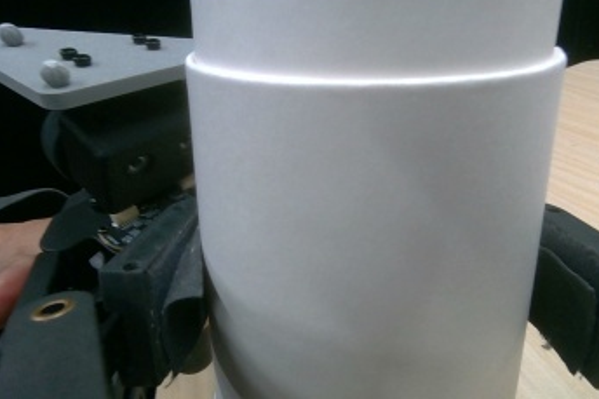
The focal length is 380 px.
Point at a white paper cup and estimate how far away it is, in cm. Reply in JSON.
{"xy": [371, 150], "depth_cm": 4.7}
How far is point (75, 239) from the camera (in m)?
0.122
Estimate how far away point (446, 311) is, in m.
0.057
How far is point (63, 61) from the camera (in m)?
0.121
